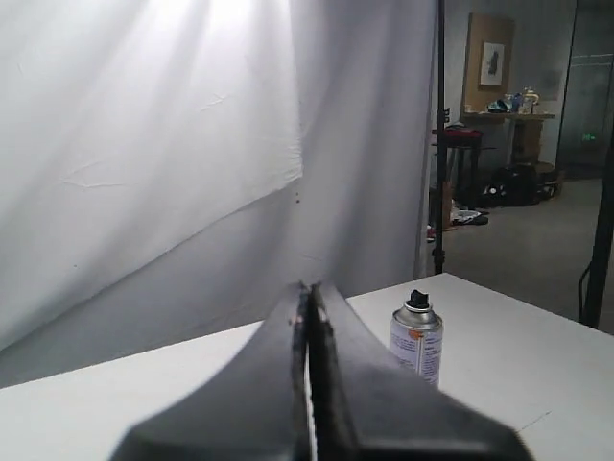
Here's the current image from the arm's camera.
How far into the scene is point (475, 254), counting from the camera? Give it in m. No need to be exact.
3.78 metres.
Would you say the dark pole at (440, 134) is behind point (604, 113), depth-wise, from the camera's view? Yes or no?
No.
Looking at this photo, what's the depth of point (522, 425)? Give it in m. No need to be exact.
0.58 metres.
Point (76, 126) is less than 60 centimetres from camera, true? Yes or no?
No.
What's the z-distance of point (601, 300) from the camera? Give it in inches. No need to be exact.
46 inches.
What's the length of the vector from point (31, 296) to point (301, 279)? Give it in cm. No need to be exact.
63 centimetres.
